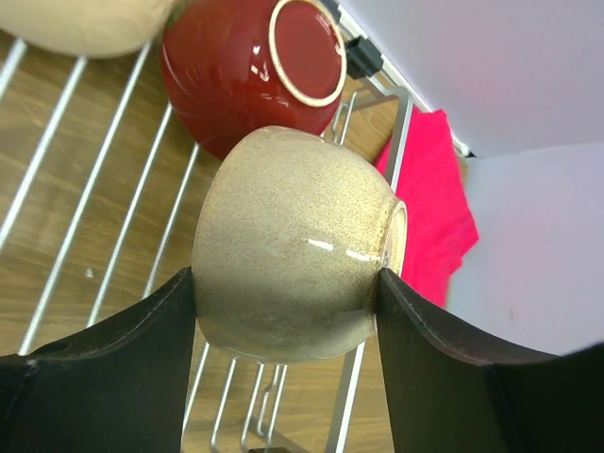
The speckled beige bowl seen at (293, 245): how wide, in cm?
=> 6.8
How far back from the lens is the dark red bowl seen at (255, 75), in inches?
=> 7.5
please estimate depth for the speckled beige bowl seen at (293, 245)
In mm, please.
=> 127
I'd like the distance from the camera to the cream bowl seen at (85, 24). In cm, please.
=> 16.3
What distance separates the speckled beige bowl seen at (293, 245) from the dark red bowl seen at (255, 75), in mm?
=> 108
